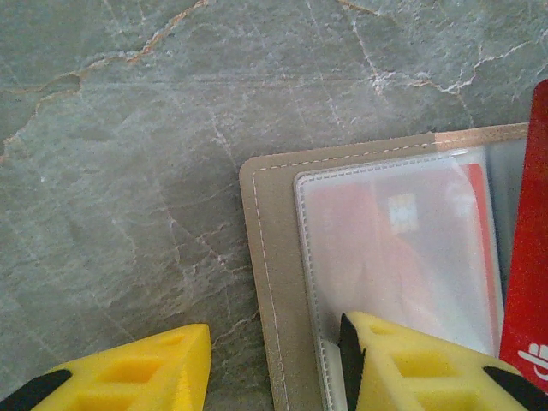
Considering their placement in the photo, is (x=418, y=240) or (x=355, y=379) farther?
(x=418, y=240)

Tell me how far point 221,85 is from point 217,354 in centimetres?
7.7

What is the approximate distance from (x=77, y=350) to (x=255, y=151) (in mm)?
73

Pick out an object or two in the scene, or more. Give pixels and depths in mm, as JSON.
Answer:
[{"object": "open card holder", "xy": [274, 257], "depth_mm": 98}, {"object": "sleeved red card", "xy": [385, 257], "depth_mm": 101}]

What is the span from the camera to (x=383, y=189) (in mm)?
102

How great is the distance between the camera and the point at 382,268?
0.101 meters

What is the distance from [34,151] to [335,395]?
110mm

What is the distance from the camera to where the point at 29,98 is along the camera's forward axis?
8.5cm

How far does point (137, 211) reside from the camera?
91mm

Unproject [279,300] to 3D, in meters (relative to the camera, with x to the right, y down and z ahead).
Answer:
(0.003, 0.028, 0.099)

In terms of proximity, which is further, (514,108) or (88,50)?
(514,108)

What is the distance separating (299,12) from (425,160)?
0.191 ft

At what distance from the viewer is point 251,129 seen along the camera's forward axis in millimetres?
95

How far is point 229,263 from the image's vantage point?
0.096m

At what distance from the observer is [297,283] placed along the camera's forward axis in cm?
9.9

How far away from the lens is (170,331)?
0.082m

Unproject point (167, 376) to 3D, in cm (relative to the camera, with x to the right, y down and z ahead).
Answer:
(-1.9, 3.2, 6.3)
